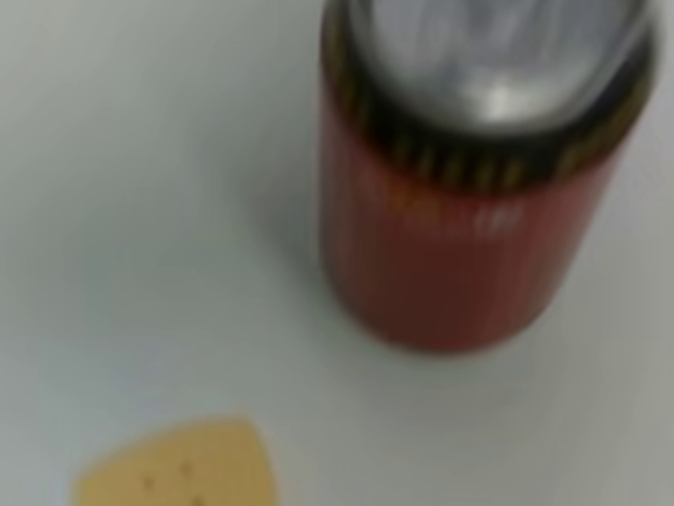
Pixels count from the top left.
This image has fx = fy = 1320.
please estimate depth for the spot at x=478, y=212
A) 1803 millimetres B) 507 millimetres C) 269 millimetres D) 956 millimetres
C)
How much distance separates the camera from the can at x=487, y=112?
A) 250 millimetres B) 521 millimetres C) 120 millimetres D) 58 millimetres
A)
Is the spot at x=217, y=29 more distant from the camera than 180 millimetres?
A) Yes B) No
A)
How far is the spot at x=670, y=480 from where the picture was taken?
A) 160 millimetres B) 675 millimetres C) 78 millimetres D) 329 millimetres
D)
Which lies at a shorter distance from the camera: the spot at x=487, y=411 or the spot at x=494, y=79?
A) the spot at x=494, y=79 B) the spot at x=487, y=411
A)
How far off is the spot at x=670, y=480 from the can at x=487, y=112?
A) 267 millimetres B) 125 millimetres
B)
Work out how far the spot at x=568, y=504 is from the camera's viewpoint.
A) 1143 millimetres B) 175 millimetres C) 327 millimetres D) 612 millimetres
C)
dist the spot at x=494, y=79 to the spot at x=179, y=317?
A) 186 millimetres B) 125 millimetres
B)
